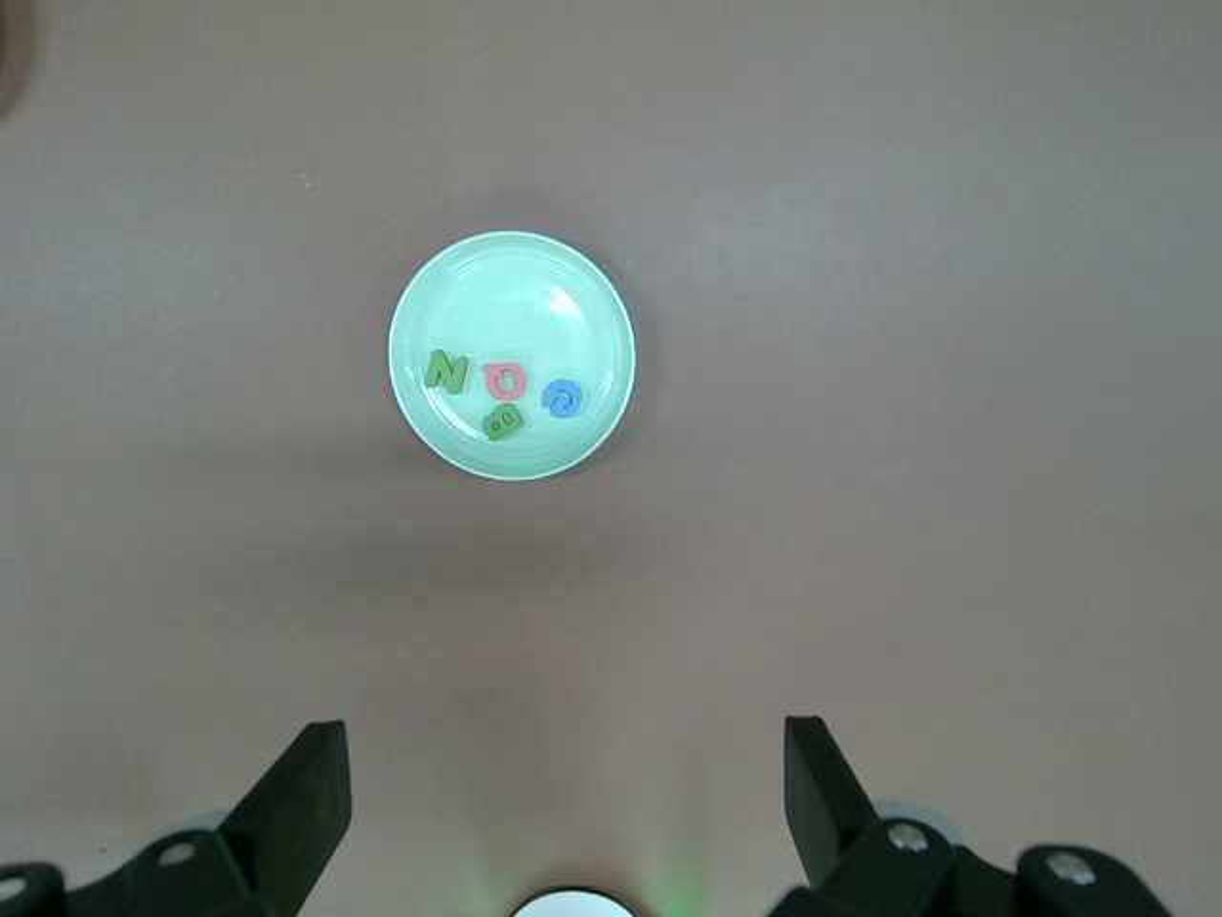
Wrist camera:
10 inches: is the green plate seen at 510,333 wider than that? Return a boolean. false
What's the distance to the green plate seen at 510,333 from the camera position? 24.0 inches
